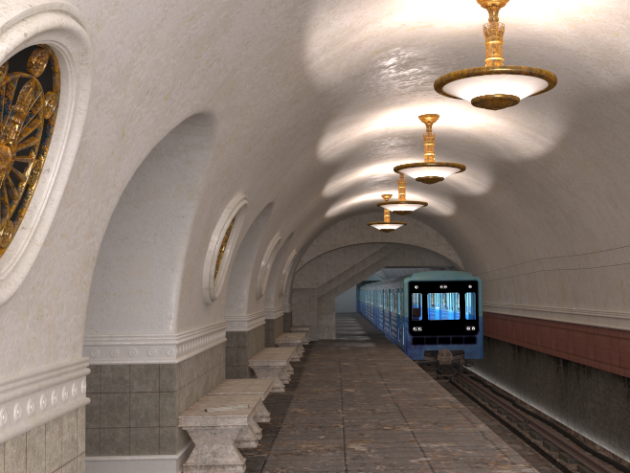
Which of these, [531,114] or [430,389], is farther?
[430,389]

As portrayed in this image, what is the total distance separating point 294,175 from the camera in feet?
39.3

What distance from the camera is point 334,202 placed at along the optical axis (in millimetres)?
19667

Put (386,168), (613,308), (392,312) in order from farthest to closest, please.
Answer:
1. (392,312)
2. (386,168)
3. (613,308)

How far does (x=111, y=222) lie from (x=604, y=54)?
4.72 metres

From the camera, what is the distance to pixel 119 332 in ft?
24.6

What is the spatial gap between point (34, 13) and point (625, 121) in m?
7.43

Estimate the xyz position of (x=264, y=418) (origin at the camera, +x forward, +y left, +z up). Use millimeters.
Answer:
(10381, 606, -2218)

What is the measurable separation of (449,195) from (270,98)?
1239 cm

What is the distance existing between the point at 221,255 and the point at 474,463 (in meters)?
3.62

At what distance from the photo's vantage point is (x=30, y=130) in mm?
3381

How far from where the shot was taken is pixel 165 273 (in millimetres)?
7491

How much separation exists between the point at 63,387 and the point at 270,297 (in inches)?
593

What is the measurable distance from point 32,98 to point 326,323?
2538 centimetres

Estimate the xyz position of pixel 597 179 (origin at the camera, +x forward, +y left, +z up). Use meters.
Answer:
(11.09, -3.77, 0.76)

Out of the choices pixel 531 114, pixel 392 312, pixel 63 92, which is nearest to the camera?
pixel 63 92

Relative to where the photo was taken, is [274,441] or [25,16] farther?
[274,441]

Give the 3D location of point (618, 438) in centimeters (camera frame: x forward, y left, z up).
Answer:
(1264, -462, -308)

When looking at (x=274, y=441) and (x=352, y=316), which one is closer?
(x=274, y=441)

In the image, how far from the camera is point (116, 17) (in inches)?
146

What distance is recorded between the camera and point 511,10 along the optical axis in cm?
729

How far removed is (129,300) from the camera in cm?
751

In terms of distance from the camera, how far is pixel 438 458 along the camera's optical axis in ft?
25.9
